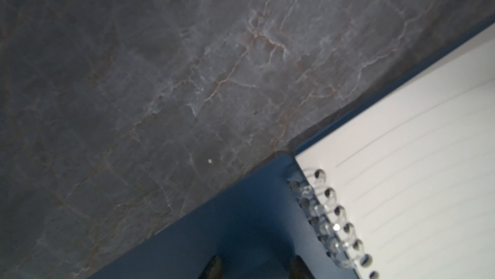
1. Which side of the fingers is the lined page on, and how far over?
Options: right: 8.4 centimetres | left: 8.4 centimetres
right: 8.4 centimetres
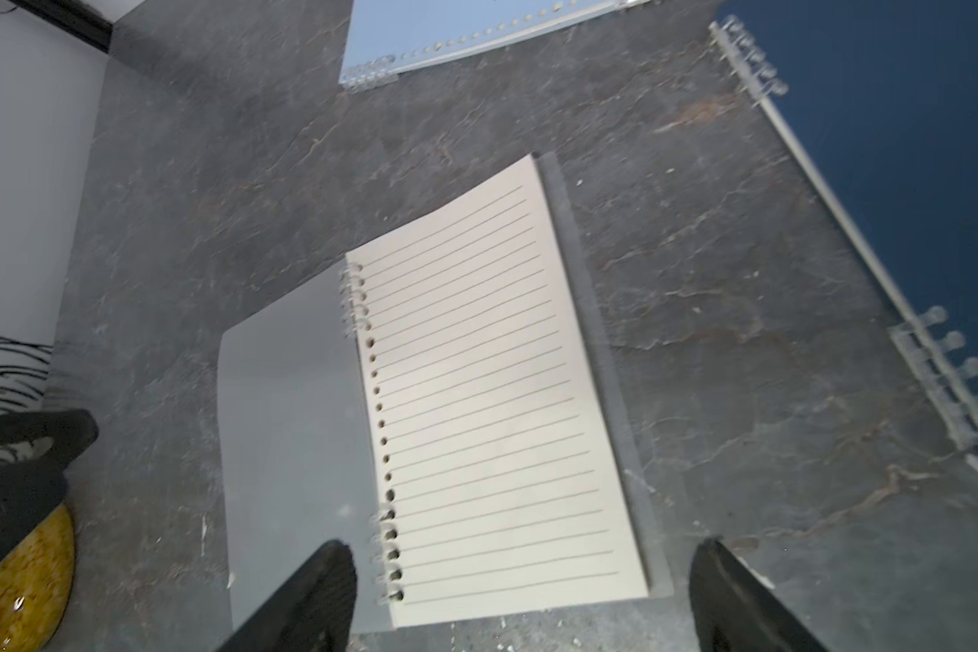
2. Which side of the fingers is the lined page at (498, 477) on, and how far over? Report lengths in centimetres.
Left: 1.4 centimetres
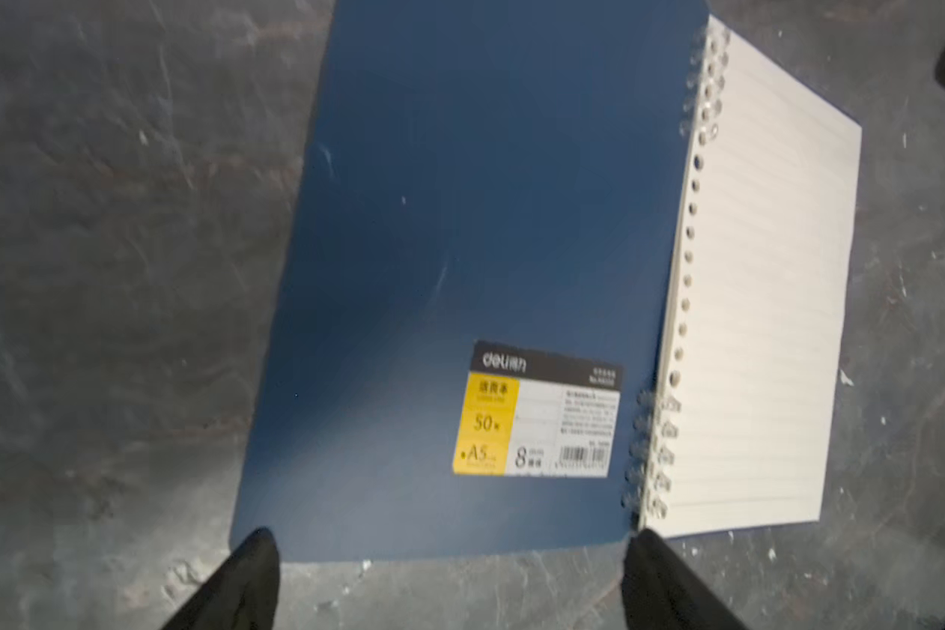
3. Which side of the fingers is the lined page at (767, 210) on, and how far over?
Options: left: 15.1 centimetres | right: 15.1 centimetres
right: 15.1 centimetres
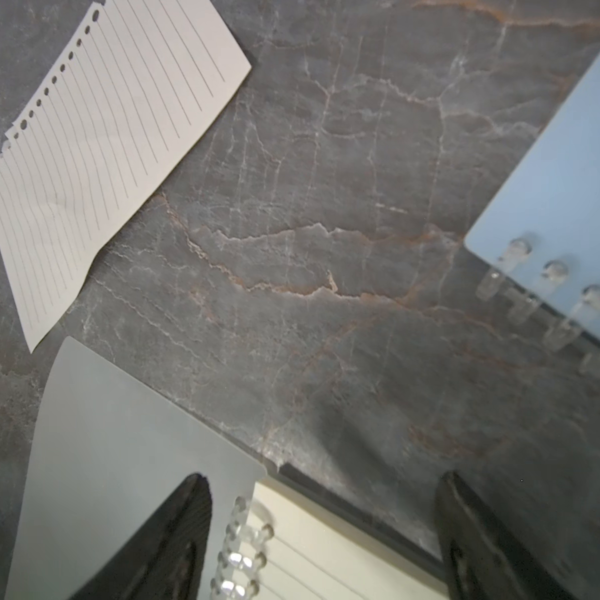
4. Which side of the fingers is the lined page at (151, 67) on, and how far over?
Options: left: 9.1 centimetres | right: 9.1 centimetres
left: 9.1 centimetres
